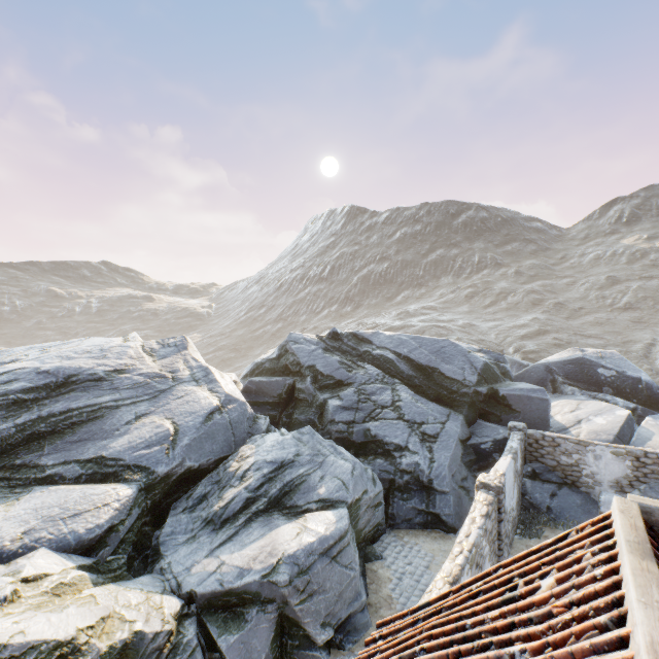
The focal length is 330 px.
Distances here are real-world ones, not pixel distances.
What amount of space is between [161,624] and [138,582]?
1.49 m

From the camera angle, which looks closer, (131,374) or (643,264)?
(131,374)

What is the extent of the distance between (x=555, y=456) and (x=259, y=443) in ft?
40.3

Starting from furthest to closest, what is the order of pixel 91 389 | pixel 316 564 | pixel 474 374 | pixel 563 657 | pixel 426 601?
pixel 474 374 → pixel 91 389 → pixel 316 564 → pixel 426 601 → pixel 563 657

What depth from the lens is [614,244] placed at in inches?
2894

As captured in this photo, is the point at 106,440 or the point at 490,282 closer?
the point at 106,440

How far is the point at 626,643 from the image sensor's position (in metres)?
2.29

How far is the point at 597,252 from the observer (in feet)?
234

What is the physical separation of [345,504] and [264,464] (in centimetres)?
327

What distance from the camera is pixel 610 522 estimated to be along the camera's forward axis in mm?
3504

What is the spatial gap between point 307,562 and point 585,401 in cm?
1821

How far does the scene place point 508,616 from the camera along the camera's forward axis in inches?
133

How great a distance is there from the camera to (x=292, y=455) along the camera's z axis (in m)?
12.1

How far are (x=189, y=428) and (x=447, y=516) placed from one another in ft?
33.3

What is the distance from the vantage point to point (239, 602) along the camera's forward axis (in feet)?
26.0

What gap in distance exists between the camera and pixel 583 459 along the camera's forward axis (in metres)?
13.3

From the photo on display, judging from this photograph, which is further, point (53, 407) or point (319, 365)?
point (319, 365)

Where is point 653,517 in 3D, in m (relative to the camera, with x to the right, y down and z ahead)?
(3.42, 1.99, 3.48)

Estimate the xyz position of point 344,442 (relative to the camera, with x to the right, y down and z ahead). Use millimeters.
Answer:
(665, 5023, 14680)

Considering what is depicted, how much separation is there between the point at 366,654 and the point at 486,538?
504cm

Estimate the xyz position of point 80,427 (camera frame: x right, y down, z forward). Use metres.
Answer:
(-9.12, 3.61, 12.09)

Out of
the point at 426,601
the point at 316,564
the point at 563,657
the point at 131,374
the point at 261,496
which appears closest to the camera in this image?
the point at 563,657

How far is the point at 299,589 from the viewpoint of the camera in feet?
26.3
